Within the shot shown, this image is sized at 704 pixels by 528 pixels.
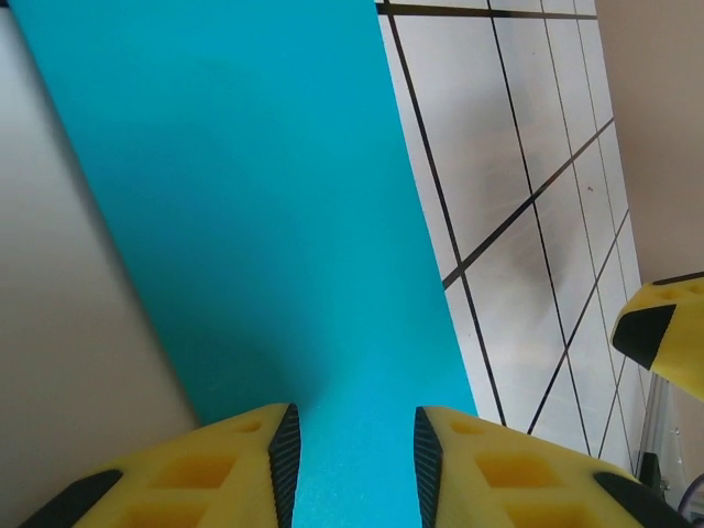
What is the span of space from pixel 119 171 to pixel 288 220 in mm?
41

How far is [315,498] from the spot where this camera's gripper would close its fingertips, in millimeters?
31

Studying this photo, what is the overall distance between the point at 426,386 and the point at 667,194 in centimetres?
53.3

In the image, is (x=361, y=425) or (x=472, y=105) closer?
(x=361, y=425)

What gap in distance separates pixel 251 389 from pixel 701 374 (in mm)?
185

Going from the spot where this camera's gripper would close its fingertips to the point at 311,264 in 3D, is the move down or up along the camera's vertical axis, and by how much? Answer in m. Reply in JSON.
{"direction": "up", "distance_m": 0.035}

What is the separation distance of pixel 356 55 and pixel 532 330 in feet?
0.556

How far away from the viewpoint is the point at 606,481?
6.0 centimetres

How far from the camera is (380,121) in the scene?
14.0 cm

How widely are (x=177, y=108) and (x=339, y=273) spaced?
58 mm

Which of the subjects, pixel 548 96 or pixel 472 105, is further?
pixel 548 96

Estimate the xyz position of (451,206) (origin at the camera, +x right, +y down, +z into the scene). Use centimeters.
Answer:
(4.1, -2.4, 17.5)

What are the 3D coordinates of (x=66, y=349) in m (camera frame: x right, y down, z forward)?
(-0.048, 0.014, 0.072)

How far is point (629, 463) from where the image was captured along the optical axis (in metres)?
0.386

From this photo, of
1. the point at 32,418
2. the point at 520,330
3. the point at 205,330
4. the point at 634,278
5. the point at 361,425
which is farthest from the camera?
the point at 634,278

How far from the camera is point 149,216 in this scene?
83 mm

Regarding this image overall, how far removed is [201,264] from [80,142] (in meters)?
0.031

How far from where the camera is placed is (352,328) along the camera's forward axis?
125mm

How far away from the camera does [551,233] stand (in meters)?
0.268

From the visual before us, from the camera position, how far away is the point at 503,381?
199 millimetres

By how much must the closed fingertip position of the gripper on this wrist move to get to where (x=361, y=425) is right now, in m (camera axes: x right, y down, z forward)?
(0.002, 0.011, 0.030)

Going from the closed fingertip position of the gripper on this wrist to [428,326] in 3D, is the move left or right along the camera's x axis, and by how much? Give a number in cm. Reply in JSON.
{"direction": "right", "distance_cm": 2.6}

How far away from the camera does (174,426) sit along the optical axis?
0.085 m

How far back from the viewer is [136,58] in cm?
8.2

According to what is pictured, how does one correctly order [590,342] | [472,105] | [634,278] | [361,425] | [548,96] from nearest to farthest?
[361,425]
[472,105]
[548,96]
[590,342]
[634,278]

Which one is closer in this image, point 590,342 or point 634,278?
point 590,342

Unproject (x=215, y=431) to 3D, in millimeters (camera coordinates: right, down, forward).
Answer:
(-24, 29, 76)
